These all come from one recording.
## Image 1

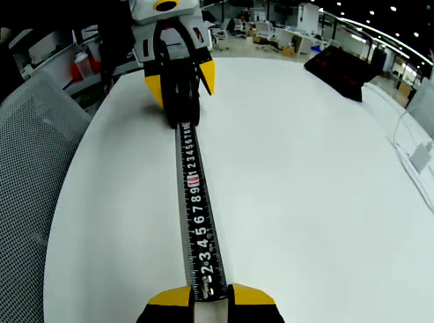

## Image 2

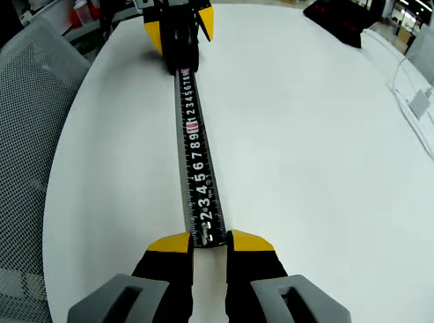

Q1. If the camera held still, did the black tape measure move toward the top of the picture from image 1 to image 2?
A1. yes

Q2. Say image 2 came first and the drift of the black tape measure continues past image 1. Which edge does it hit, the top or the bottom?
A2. the bottom

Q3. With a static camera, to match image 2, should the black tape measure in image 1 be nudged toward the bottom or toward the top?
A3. toward the top

